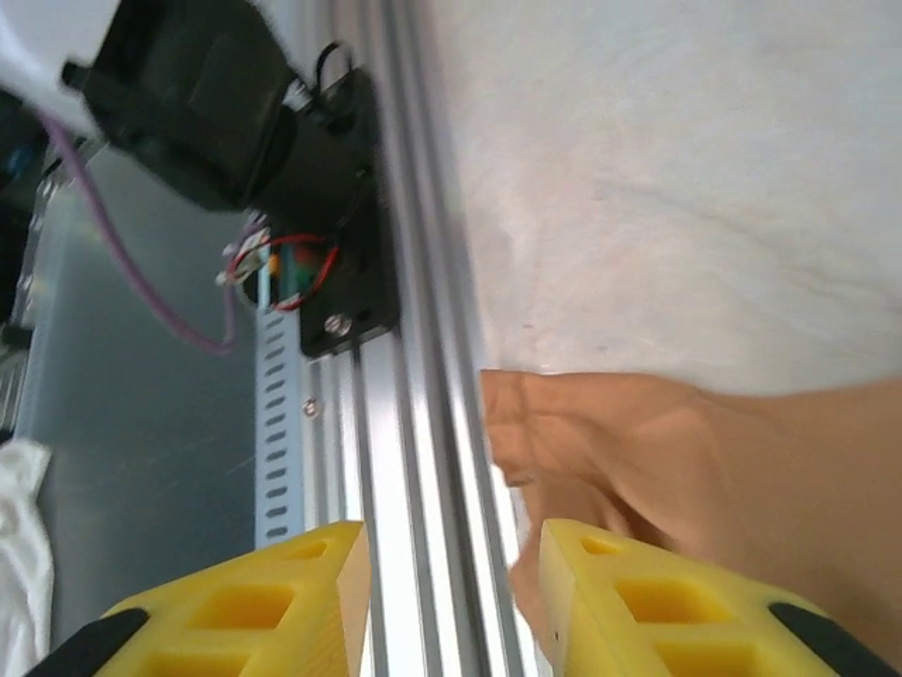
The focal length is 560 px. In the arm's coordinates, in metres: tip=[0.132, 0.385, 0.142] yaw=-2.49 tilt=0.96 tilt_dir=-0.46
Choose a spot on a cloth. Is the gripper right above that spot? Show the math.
Cloth: pixel (775, 490)
Where the gripper would land: (648, 549)
Error right in the picture ≈ 0.044 m
Error up in the picture ≈ 0.018 m
Picture right, in the arm's axes = (cos(yaw), sin(yaw)) = (cos(-2.49), sin(-2.49)) = (-0.795, -0.606)
Picture up, in the arm's axes = (-sin(yaw), cos(yaw)) = (0.606, -0.795)
Move = error right × picture right + error up × picture up = 0.044 × (-0.795, -0.606) + 0.018 × (0.606, -0.795) = (-0.024, -0.041) m
Goal = tip + move = (0.132, 0.385) + (-0.024, -0.041) = (0.108, 0.344) m
Distance to move = √((-0.024)² + (-0.041)²) = 0.048 m
Lined up (within 0.02 m)? 0.048 ≥ 0.02, so no
